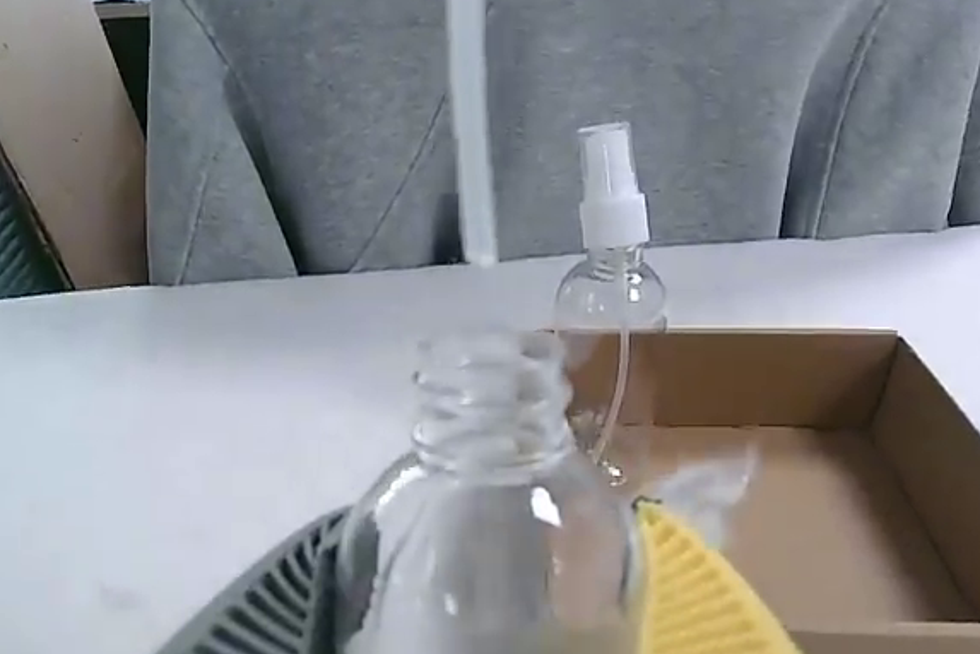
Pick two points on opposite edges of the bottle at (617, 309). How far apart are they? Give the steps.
Real size ≈ 4.1 cm
Opposite edges: (556, 309), (664, 309)
Apparent size = 664 - 556 = 108 px
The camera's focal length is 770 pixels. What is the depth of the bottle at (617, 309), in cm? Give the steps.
Distance from the camera = focal length * real size / apparent size = 770 * 4.1 / 108 = 29.2 cm
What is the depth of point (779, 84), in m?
0.447
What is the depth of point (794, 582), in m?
0.285
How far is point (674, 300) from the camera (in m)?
0.456
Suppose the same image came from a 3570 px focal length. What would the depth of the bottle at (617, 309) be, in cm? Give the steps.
Distance from the camera = focal length * real size / apparent size = 3570 * 4.1 / 108 = 135.5 cm
